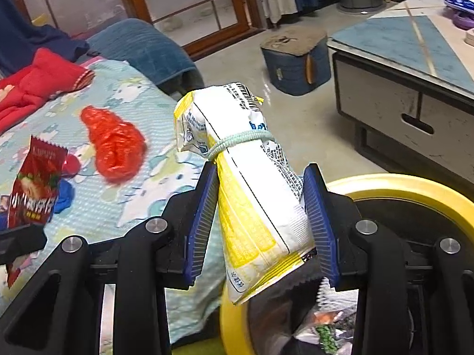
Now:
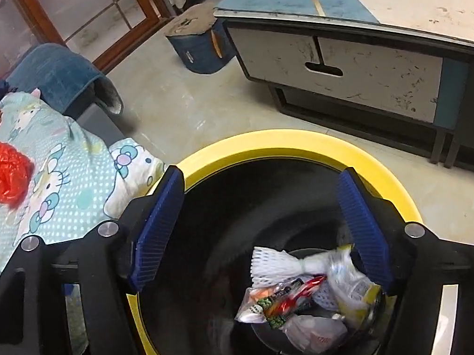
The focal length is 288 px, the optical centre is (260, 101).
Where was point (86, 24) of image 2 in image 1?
[178, 11]
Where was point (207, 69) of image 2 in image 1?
[294, 91]
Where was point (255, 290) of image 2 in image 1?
[318, 312]
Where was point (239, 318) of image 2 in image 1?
[296, 335]
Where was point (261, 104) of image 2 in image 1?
[341, 138]
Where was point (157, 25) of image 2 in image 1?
[247, 33]
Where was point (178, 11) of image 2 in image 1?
[270, 25]
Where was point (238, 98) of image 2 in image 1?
[321, 127]
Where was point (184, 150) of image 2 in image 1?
hidden
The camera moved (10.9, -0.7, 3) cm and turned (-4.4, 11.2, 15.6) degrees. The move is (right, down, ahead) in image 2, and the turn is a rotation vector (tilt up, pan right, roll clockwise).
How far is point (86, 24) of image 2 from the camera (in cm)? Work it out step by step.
In image 1: (178, 11)
Lens distortion: too large to triangulate
Depth by eye ≈ 173.3 cm
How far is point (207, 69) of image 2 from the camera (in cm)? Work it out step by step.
In image 1: (294, 91)
Lens distortion: small
Without the rotation = (294, 91) rotated by (4.4, -11.2, -15.6) degrees = (231, 68)
Disparity in x = 231 - 207 = 24 px
Pixels from centre = 231 - 260 = -29 px
Depth = (focal length × move right - pixels from centre × move ahead) / disparity = (288 × 10.9 - (-29) × 3) / 24 = (3139.2 - (-87)) / 24 = 3226.2 / 24 = 134.4 cm
